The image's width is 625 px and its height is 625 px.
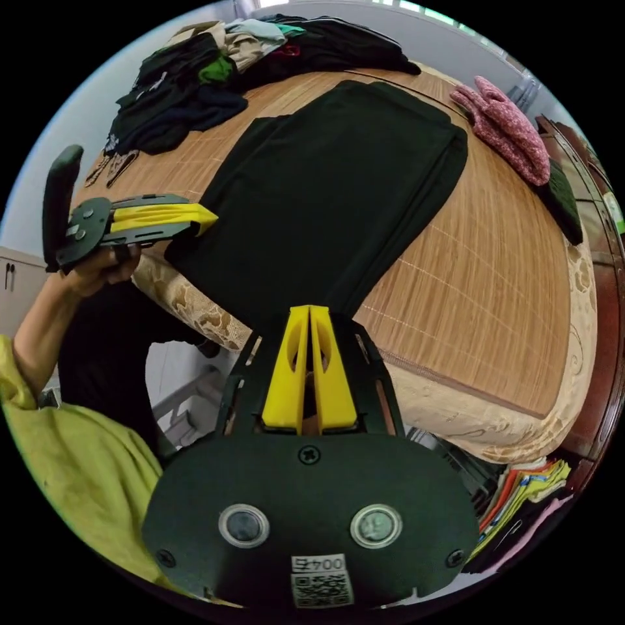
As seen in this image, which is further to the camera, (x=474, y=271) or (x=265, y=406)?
(x=474, y=271)

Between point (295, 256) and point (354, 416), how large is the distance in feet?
0.485

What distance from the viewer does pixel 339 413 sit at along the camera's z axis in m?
0.062

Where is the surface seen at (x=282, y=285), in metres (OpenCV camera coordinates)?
(-0.030, -0.031, 0.169)

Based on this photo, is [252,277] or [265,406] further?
[252,277]

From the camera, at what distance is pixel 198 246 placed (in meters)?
0.173

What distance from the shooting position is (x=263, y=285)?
0.170 meters

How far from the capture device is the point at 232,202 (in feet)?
0.567

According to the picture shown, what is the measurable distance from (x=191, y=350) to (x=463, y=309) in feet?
3.103

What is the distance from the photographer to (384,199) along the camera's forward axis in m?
0.166

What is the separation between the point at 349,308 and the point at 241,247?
0.125 m

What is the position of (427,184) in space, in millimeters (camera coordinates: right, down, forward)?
(140, -164, 163)

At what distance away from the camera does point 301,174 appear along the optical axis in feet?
0.561

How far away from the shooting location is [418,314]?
17.1 centimetres

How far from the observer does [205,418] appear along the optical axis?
712 millimetres

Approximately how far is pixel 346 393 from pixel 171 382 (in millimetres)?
1044

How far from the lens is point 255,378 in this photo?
73 mm

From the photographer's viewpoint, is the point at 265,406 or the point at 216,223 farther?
the point at 216,223

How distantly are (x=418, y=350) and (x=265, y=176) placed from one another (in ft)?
0.849

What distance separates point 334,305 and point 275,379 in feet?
0.341

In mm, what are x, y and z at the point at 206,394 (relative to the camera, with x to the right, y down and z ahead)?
(-390, 276, 561)
